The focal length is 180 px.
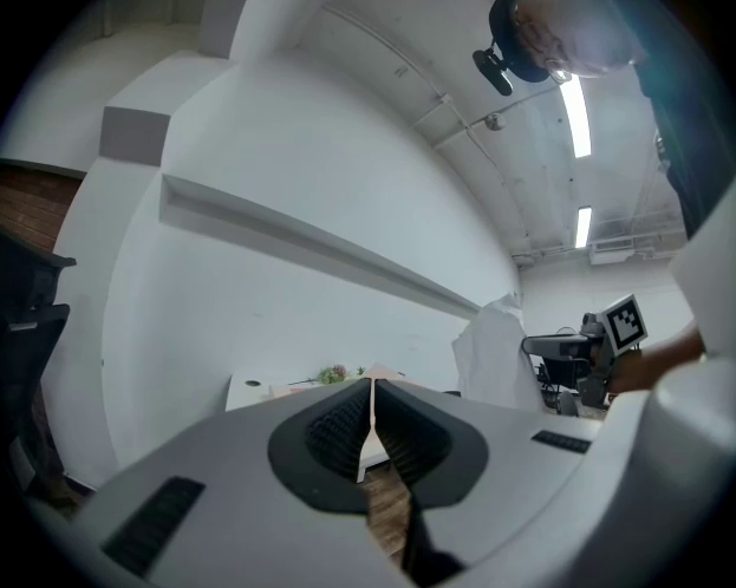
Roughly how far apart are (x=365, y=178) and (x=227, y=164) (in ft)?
2.426

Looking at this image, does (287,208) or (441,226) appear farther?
(441,226)

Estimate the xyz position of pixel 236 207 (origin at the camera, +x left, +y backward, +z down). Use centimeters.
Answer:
(58.1, -64.2, -38.4)

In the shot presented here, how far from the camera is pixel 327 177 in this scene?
32.36 inches

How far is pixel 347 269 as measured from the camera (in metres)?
1.036

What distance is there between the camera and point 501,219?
8.015 feet

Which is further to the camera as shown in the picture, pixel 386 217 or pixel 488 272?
pixel 488 272

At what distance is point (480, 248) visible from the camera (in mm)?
1988

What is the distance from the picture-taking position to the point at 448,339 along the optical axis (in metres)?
1.621

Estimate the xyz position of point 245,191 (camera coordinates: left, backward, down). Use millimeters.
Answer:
(505, -590, -420)

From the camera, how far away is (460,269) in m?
1.564

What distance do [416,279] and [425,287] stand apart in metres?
0.200

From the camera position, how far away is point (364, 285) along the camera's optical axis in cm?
109.5

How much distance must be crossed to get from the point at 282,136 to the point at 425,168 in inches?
50.42

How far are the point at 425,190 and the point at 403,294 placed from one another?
36.43 inches

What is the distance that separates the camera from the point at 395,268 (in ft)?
3.740

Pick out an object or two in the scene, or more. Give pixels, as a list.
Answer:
- sheet [493,353]

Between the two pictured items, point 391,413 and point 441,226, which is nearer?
point 391,413
